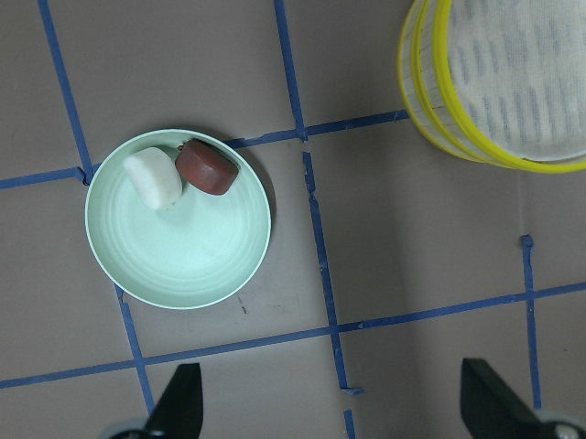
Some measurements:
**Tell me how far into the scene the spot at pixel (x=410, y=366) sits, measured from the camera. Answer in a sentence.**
I'd estimate 52.9 cm.

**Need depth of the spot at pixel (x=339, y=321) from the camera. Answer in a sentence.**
Its depth is about 51.6 cm.

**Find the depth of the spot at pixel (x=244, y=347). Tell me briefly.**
Estimated at 51.9 cm.

